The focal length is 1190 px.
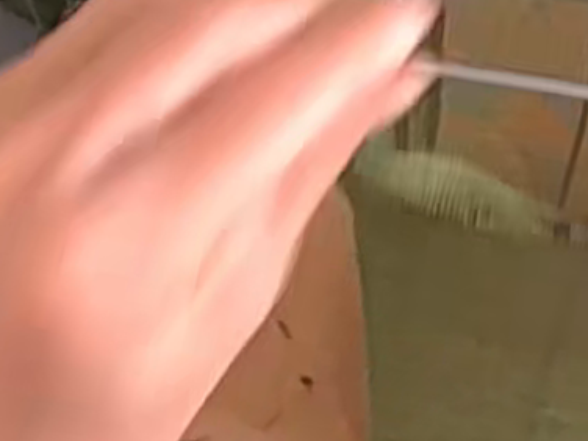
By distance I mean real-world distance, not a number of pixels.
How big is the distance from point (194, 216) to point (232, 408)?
0.365 m

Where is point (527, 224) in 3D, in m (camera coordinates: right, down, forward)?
(0.065, 0.001, 0.327)

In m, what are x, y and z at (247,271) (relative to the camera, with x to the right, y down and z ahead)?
(-0.008, 0.010, 0.237)

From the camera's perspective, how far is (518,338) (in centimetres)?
39.1

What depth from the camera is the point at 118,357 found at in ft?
0.731

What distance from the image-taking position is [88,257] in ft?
0.676

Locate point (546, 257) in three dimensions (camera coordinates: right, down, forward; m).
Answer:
(0.071, 0.011, 0.332)

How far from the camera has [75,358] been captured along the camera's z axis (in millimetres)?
219

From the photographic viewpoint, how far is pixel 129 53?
22.0 centimetres

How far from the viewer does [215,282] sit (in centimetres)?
23.1

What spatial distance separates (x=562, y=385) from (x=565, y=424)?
0.035 m

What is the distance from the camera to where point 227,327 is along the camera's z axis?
24.0 cm

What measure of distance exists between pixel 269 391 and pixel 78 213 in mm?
371

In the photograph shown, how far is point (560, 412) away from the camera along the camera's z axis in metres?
0.442

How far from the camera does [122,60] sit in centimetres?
21.9
